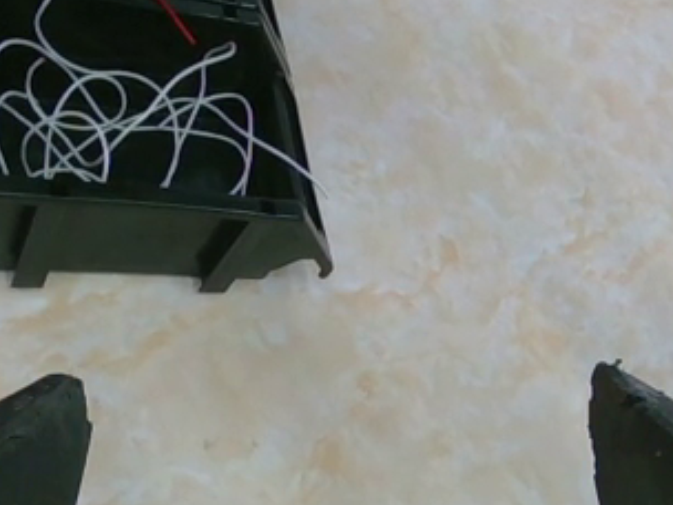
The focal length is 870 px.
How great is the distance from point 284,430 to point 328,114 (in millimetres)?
210

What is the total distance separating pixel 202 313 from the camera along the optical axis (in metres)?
0.427

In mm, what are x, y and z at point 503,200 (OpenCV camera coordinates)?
(109, -34, 568)

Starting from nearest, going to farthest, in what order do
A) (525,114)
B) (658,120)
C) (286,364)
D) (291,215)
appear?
(291,215) → (286,364) → (525,114) → (658,120)

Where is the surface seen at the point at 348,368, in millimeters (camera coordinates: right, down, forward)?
(6, 61, 450)

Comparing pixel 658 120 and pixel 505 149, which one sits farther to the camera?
pixel 658 120

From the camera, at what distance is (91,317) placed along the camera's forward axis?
400 millimetres

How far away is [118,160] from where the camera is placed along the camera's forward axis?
1.450 feet

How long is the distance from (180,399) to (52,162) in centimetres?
13.3

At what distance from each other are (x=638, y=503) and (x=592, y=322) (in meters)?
0.447

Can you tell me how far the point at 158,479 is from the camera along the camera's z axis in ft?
1.237

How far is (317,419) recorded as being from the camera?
0.428 m

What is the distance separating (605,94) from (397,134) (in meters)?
0.222

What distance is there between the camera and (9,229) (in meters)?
0.356

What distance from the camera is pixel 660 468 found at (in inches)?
4.46

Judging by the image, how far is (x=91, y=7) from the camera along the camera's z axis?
0.400m

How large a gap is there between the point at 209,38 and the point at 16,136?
0.105 m

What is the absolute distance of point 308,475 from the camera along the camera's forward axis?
0.411 metres

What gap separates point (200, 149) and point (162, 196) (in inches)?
4.45

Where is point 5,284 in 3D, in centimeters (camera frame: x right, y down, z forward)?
(-15.0, 1.5, 38.9)

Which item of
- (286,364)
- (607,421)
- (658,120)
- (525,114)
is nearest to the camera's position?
(607,421)

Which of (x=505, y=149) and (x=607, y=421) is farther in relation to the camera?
(x=505, y=149)

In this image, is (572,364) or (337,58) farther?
(337,58)
